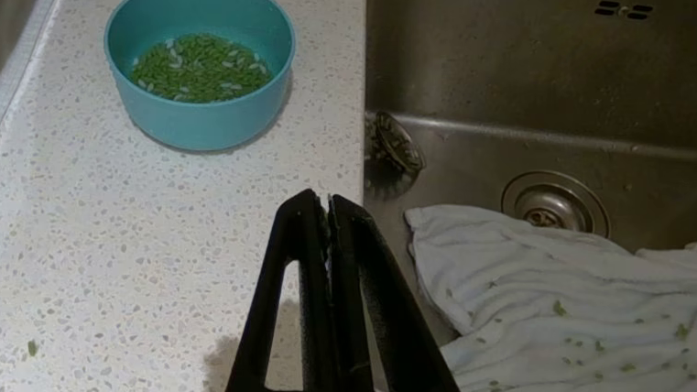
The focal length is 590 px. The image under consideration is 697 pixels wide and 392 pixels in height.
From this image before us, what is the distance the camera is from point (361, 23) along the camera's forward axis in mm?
433

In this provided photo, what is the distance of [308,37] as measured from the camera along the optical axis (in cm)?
41.6

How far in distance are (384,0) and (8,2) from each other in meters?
0.308

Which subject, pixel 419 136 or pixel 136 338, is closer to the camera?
pixel 136 338

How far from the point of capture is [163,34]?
37.1 centimetres

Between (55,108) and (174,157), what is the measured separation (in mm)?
83

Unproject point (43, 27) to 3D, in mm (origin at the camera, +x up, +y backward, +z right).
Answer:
(112, -377, -204)

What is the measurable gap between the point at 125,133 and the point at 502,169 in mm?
414

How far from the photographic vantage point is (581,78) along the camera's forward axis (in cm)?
61.7

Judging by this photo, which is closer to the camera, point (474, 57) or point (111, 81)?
point (111, 81)

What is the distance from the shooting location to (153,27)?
363 millimetres

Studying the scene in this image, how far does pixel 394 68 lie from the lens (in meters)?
0.599

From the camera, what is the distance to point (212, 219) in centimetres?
31.9

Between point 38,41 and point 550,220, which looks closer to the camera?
point 38,41

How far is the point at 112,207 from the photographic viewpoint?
312mm

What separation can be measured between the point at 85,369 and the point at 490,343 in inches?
13.32

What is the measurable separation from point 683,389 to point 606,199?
0.196 m

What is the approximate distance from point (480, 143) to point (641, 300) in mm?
213

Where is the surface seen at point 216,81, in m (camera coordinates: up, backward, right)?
(0.071, -0.365, -0.084)

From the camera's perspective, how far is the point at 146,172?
330 mm

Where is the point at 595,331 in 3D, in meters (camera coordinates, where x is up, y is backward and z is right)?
(-0.120, -0.545, 0.213)
